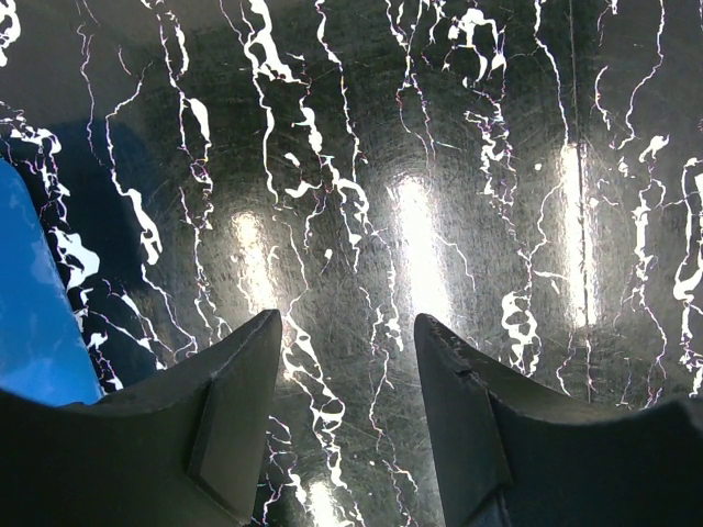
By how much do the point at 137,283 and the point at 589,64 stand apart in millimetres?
338

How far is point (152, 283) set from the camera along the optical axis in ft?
0.986

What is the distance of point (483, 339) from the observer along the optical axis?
0.320m

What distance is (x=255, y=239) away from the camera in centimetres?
29.6

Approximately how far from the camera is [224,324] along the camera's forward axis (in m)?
0.310

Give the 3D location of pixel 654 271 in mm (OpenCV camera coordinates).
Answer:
(222, 3, 312)

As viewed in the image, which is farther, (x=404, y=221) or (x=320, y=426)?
(x=320, y=426)

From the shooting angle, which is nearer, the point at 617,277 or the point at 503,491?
the point at 503,491

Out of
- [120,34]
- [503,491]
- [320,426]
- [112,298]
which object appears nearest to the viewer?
[503,491]

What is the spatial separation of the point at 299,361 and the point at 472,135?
20.1cm

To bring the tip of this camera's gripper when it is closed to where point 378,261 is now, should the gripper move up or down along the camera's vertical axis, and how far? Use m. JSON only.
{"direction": "up", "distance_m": 0.023}

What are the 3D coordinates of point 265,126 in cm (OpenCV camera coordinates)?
(-5.7, -9.2, 27.8)

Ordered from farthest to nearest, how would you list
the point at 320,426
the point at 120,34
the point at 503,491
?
the point at 320,426 > the point at 120,34 > the point at 503,491

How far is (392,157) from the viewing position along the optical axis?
0.285 metres

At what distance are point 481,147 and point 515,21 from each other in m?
0.079

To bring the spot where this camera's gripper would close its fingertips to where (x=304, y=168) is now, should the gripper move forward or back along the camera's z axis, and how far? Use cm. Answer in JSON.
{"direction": "forward", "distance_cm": 13.6}

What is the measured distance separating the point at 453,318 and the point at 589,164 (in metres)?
0.142

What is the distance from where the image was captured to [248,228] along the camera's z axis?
29.4cm

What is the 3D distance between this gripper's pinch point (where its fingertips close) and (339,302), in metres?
0.160

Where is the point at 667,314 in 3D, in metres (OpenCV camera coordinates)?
(0.238, 0.036, 0.321)

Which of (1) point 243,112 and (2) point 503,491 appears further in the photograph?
(1) point 243,112

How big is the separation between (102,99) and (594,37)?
317 millimetres

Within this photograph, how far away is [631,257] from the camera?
0.309 meters

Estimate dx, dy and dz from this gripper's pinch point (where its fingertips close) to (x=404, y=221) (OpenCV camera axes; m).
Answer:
(0.038, -0.051, 0.147)

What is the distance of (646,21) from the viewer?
0.887 feet

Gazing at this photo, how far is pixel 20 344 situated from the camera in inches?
9.22

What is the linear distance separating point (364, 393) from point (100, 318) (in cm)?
20.1
